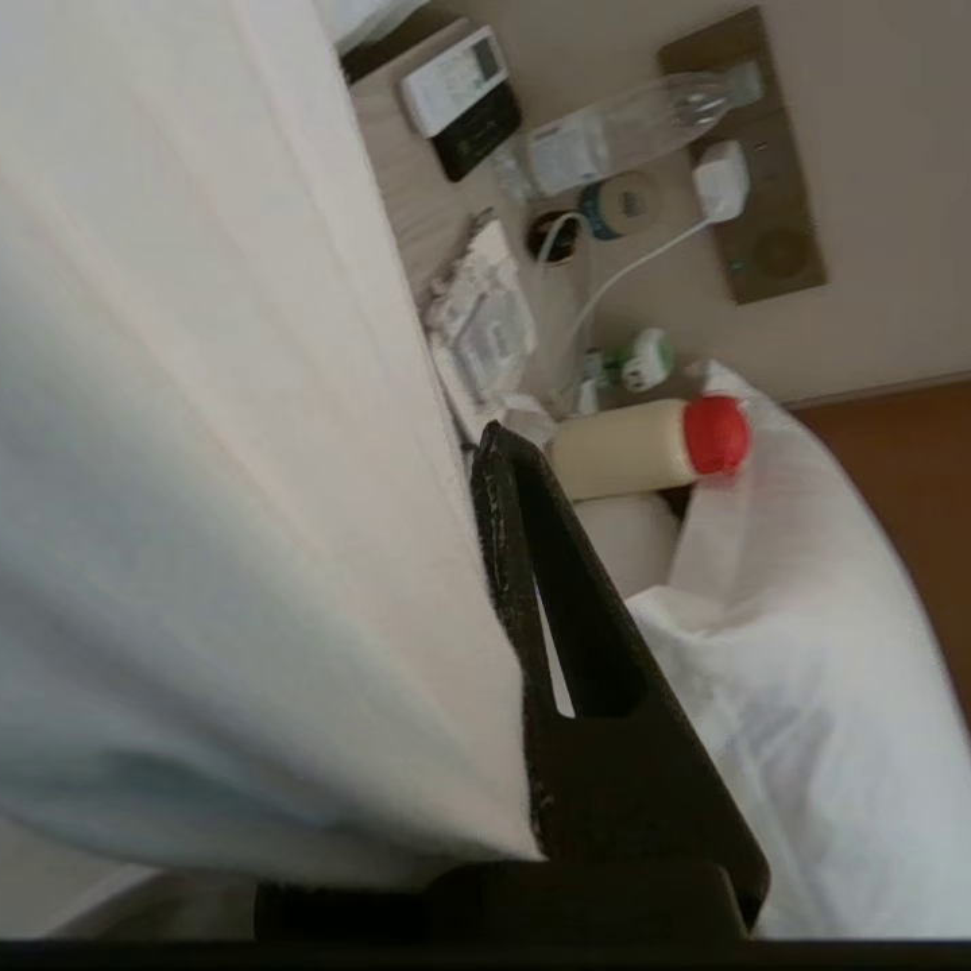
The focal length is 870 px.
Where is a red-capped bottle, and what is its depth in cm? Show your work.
Location: (652, 445)
Opposite edges: (642, 404), (660, 491)
Size in the image = sqrt((660 - 642)^2 + (491 - 404)^2) = 89 px
True size ≈ 8.4 cm
Distance = focal length * true size / size in the image = 870 * 8.4 / 89 = 82.1 cm
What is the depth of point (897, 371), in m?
0.882
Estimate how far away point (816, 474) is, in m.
0.815
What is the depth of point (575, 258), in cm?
93.5
